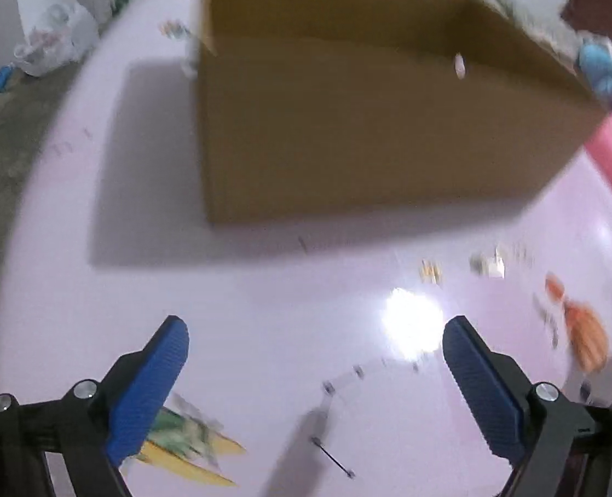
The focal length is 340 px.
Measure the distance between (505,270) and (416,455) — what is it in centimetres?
14.1

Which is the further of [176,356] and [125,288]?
[125,288]

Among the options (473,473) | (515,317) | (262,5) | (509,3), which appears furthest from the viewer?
(509,3)

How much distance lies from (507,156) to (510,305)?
0.10m

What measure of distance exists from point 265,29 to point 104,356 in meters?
0.30

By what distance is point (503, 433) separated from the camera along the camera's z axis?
2.46 inches

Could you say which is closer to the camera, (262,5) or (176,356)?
(176,356)

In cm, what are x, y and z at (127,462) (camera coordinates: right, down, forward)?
(-8.3, 10.0, 11.8)

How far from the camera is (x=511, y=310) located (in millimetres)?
193

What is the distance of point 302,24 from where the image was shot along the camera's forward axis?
0.28 metres

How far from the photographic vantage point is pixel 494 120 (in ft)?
0.50

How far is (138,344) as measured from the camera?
148 mm

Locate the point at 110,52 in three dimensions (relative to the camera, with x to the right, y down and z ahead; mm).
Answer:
(-214, -209, 276)

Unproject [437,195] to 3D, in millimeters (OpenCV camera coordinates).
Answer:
(88, -35, 213)

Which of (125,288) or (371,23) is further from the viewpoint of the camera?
(371,23)

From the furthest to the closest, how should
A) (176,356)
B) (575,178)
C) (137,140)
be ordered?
(575,178) → (137,140) → (176,356)

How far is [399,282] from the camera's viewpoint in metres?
0.19

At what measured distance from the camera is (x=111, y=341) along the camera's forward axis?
5.74 inches

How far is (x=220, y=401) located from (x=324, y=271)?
8.9cm

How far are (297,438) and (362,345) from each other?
58 millimetres

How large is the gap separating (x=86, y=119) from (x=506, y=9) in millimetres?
820

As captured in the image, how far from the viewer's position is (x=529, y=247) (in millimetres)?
225

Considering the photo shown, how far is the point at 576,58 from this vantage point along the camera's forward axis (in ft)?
1.98
